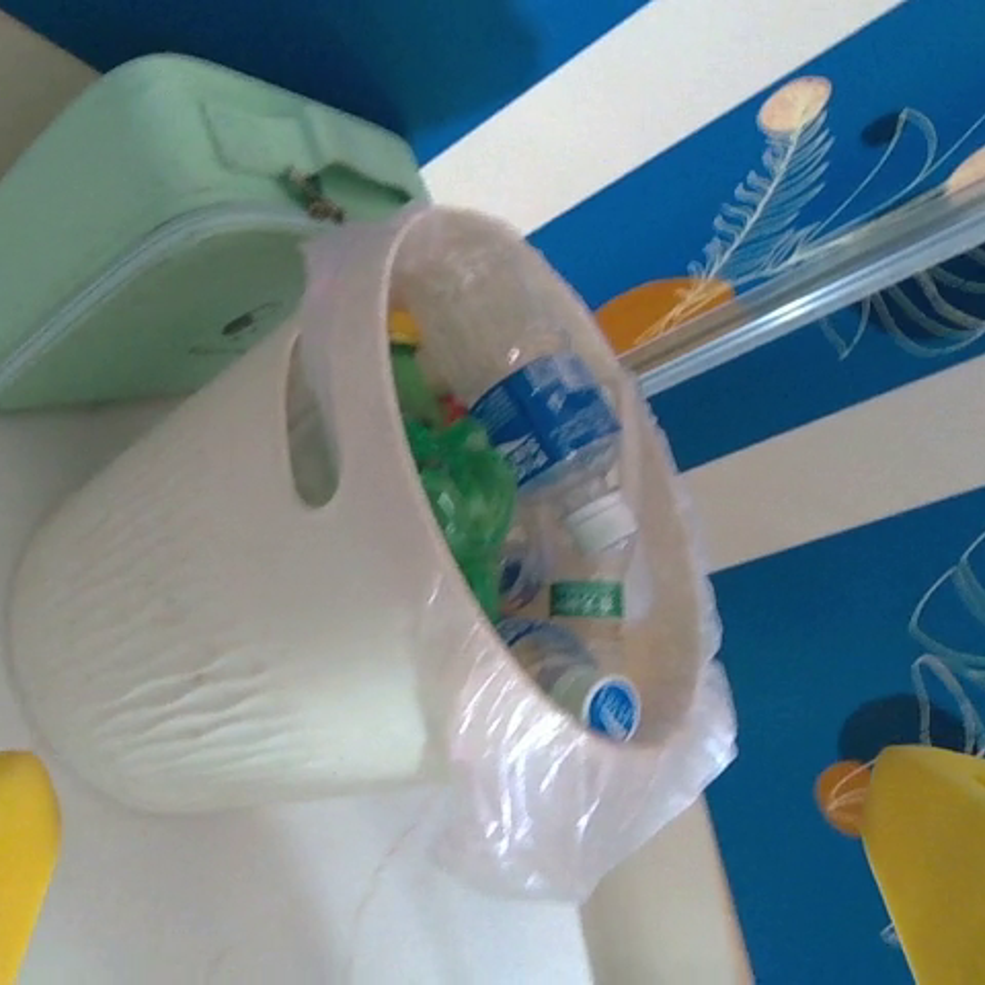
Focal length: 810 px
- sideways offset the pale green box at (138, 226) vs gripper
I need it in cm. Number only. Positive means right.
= -14.4
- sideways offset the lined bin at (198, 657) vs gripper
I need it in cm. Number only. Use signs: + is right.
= -10.6
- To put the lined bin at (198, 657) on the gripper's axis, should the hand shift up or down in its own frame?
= down
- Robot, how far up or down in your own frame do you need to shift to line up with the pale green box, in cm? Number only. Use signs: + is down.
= -2.2
